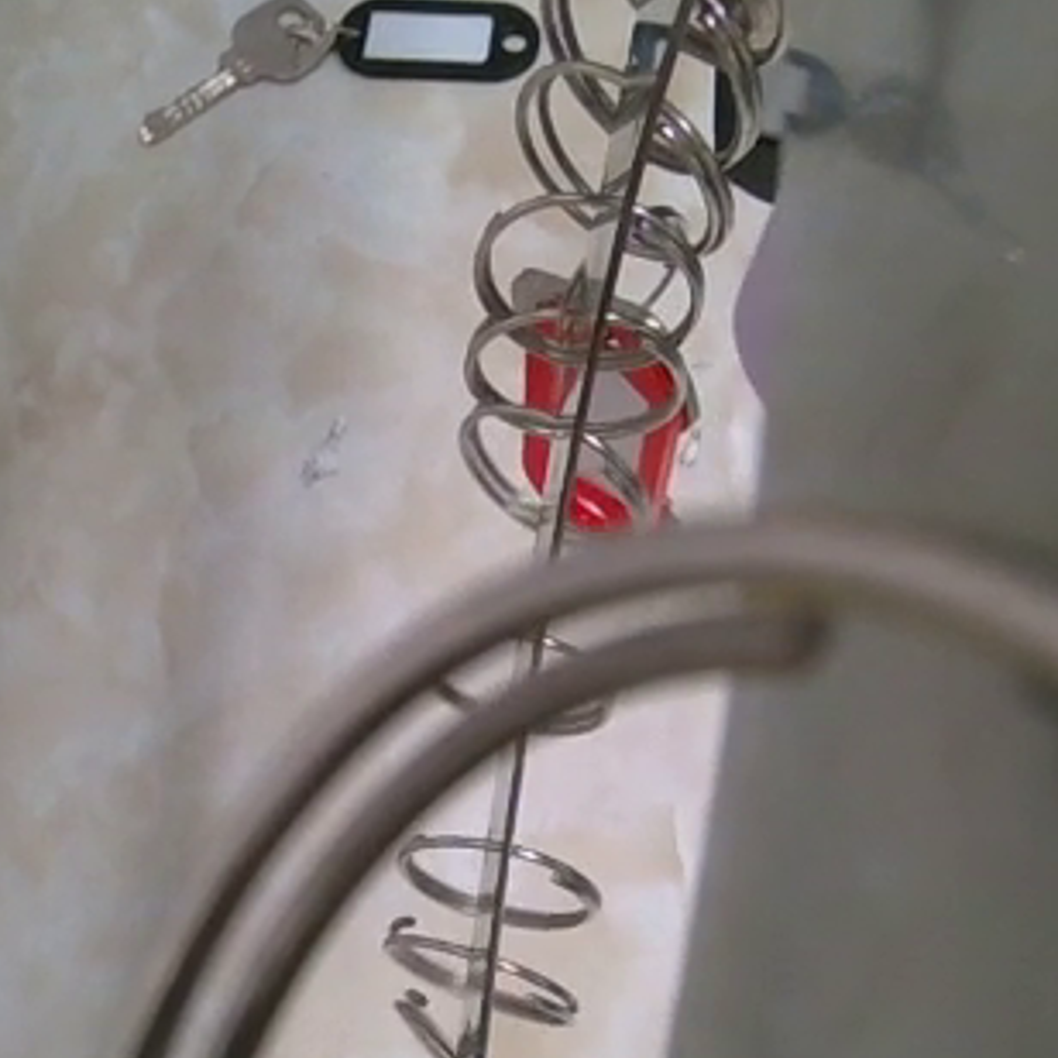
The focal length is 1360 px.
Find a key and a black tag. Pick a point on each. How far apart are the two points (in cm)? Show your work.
Key: pixel (279, 42), depth ≈ 32.8 cm
Black tag: pixel (400, 36), depth ≈ 32.3 cm
Difference in the image plane ≈ 2.9 cm
Depth difference = 32.8 - 32.3 = 0.5 cm
Distance = √(difference in the image plane² + depth difference²) = √(2.9² + 0.5²) = 2.9 cm
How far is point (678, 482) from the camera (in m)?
0.277
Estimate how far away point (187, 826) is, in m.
0.268
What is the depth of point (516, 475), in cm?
28.2
